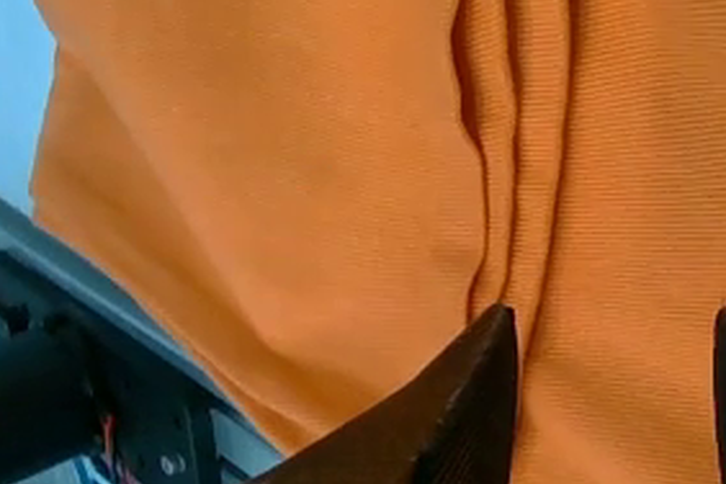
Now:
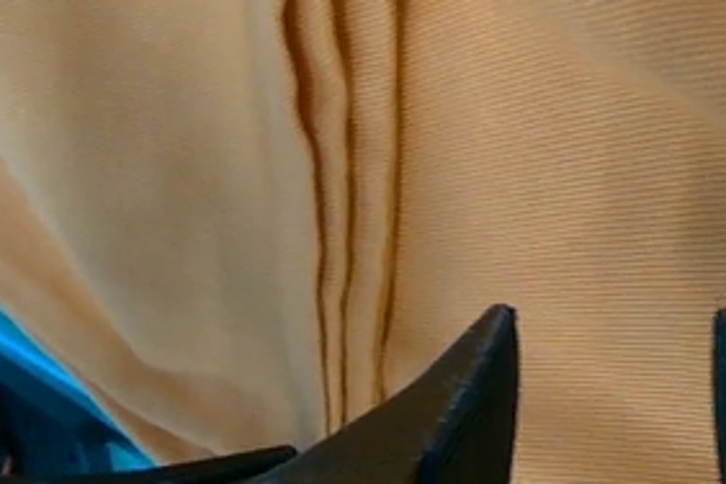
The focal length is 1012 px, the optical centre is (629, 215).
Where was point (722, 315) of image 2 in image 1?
on the gripper
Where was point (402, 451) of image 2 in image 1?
on the gripper
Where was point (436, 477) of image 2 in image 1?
on the gripper
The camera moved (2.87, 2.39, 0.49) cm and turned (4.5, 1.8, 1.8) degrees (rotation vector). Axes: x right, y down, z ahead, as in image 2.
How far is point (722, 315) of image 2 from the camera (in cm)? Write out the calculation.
Same point in image 1: it moves with the camera, so can't triangulate
Estimated depth ≈ 15.1 cm
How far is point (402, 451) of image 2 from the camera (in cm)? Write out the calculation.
Same point in image 1: it moves with the camera, so can't triangulate
Estimated depth ≈ 9.2 cm
